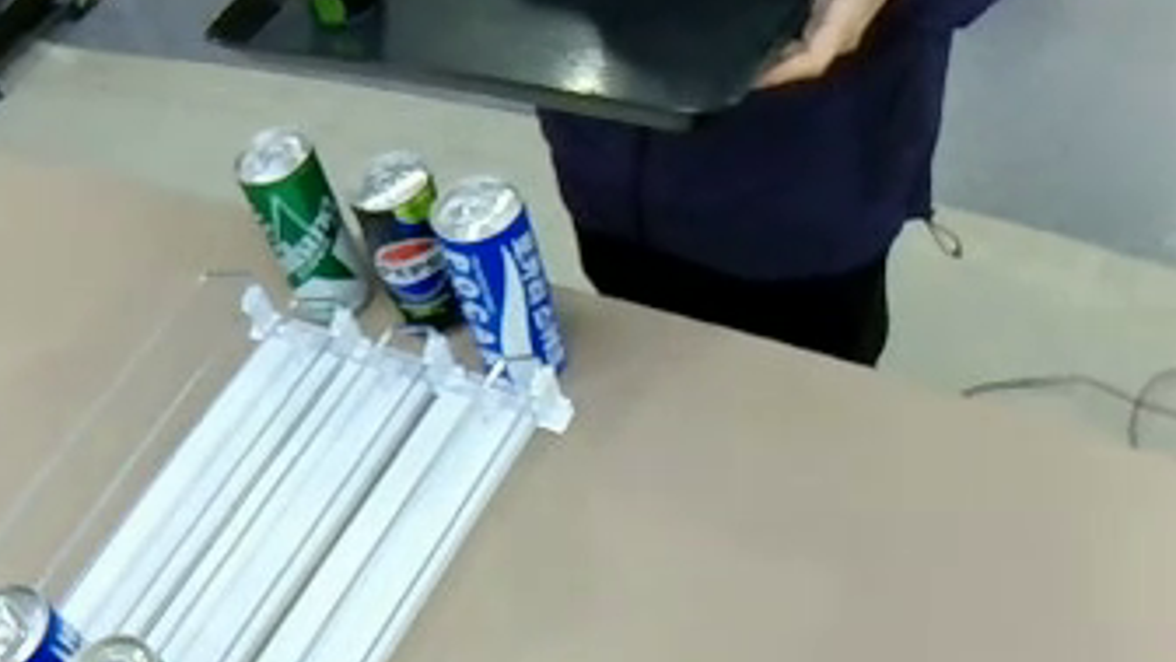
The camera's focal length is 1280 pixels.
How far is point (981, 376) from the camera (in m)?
1.730
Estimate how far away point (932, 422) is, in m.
0.669
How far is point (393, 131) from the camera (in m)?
2.225
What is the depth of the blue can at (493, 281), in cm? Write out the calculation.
Actual size ≈ 4.7 cm
Edges: (460, 293), (539, 266)
Apparent size = √((539 - 460)² + (293 - 266)²) = 83 px
Distance = focal length · actual size / apparent size = 1280 · 4.7 / 83 = 72.5 cm
